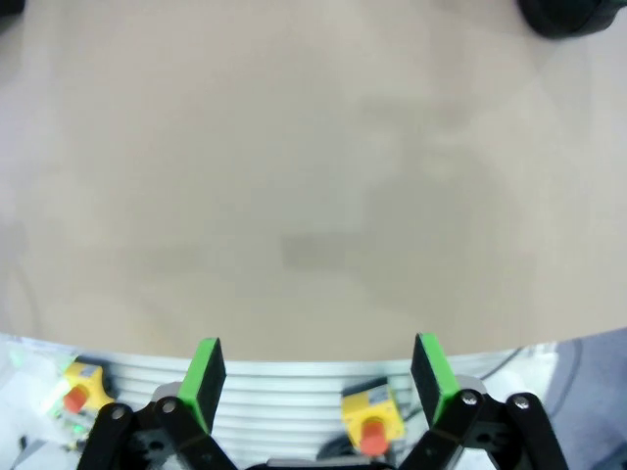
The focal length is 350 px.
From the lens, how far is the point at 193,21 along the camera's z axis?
244mm

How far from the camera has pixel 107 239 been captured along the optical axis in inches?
12.13

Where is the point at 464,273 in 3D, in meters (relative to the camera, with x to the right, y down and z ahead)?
(0.132, 0.027, 0.292)

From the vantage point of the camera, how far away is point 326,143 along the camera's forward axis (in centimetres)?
26.9

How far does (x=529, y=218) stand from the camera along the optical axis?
10.76 inches

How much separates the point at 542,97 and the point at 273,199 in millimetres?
247

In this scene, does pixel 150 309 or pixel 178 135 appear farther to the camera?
pixel 150 309

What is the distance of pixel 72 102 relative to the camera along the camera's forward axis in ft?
0.884

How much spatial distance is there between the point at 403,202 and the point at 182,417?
0.771 feet

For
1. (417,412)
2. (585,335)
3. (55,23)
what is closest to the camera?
(55,23)

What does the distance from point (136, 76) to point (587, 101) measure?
1.323ft

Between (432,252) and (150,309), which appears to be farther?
(150,309)

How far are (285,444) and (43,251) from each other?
0.478 m

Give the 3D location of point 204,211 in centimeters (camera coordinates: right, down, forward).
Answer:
(-9.3, -2.7, 29.3)

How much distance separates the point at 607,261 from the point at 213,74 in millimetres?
415

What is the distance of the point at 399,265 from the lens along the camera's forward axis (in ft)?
0.966

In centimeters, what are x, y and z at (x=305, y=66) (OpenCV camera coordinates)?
(-0.7, -13.6, 25.2)

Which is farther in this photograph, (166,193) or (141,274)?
(141,274)

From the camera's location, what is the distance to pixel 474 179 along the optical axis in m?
0.268

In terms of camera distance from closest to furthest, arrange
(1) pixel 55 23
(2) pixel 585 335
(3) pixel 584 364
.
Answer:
(1) pixel 55 23 → (2) pixel 585 335 → (3) pixel 584 364

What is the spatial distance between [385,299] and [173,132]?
23.1 centimetres

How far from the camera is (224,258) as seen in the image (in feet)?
0.997

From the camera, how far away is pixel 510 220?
0.902ft
